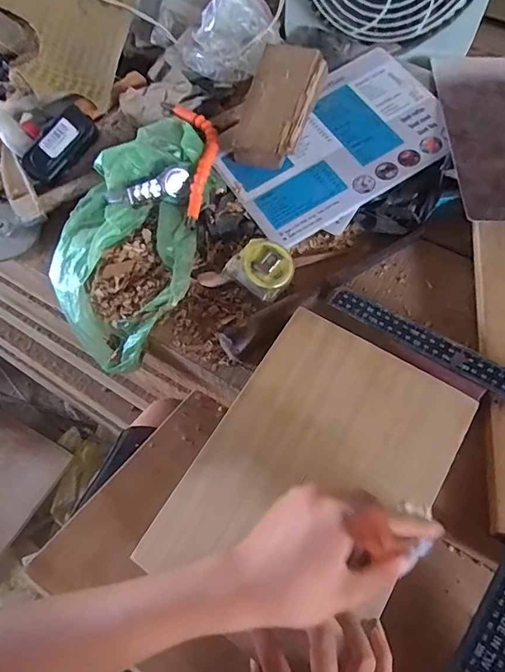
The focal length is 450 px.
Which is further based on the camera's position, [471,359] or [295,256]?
[295,256]

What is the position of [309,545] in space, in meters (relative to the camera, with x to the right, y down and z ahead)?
(0.038, 0.139, 0.294)

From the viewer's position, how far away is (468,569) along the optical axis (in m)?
0.440

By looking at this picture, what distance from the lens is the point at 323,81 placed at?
63.9 cm

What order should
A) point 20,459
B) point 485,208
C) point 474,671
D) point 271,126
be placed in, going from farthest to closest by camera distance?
point 20,459, point 271,126, point 485,208, point 474,671

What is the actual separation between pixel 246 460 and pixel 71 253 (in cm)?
32.4

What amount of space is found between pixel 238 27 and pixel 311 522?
67.1 centimetres

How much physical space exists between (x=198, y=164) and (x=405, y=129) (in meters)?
0.277

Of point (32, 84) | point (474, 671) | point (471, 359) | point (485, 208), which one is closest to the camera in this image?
point (474, 671)

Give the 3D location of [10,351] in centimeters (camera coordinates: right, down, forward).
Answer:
(-56.5, 3.7, 105.5)

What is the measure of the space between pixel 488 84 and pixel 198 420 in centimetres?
60.7

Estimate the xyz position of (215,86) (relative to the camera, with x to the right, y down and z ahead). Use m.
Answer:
(-0.054, -0.366, 0.681)

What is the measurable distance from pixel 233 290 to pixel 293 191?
0.157 metres

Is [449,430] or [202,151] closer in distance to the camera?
[449,430]

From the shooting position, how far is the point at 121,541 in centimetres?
42.3

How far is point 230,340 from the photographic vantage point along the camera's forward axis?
46.7 centimetres

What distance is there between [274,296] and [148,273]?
152mm

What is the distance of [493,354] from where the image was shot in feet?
1.543

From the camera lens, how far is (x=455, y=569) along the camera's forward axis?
44.5 cm

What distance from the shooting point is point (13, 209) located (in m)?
0.594

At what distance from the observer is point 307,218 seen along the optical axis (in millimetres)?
564

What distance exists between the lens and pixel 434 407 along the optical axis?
406mm

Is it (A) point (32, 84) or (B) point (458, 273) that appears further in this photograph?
(A) point (32, 84)
